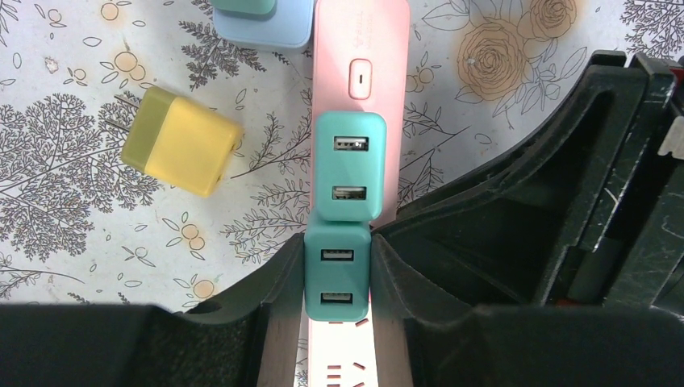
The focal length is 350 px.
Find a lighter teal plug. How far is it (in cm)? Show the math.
Pixel: (335, 239)
Endpoints: (334, 321), (338, 222)
Apparent size = √((338 − 334)² + (321 − 222)²) = 99 px
True size ≈ 3.9 cm
Distance = focal length × true size ÷ apparent size = 350 × 3.9 ÷ 99 = 13.8 cm
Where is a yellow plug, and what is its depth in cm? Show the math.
Pixel: (184, 139)
Endpoints: (133, 122), (228, 161)
Apparent size = √((228 − 133)² + (161 − 122)²) = 103 px
True size ≈ 4.6 cm
Distance = focal length × true size ÷ apparent size = 350 × 4.6 ÷ 103 = 15.6 cm
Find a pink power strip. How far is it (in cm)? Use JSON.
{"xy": [362, 26], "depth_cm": 15.7}
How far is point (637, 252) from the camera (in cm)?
9.3
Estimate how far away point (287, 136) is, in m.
0.193
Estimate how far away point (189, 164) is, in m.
0.166
